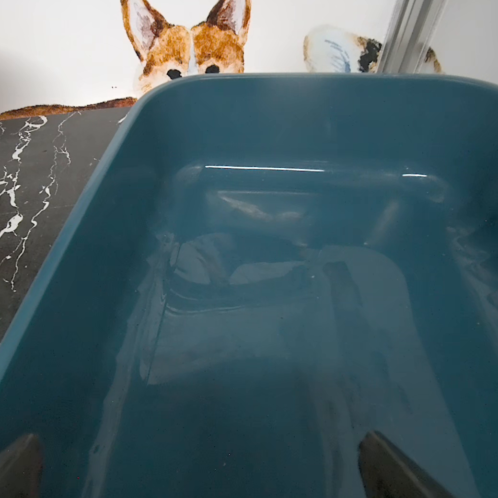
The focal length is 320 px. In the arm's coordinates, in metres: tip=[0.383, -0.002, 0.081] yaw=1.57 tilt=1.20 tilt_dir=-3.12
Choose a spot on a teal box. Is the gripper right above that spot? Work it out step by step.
Teal box: at (302, 222)
Where the gripper would land: (210, 489)
Gap right in the picture ≈ 0.068 m
Gap up in the picture ≈ 0.153 m
Picture right, in the arm's axes = (cos(yaw), sin(yaw)) = (cos(1.57), sin(1.57)) = (0.001, 1.000)
Picture up, in the arm's axes = (-sin(yaw), cos(yaw)) = (-1.000, 0.001)
Move = gap right × picture right + gap up × picture up = 0.068 × (0.001, 1.000) + 0.153 × (-1.000, 0.001) = (-0.153, 0.068) m
Target = tip + move = (0.383, -0.002) + (-0.153, 0.068) = (0.230, 0.066) m
Length of the move = √((-0.153)² + 0.068²) = 0.167 m
Lined up (within 0.02 m)? 0.167 ≥ 0.02, so no
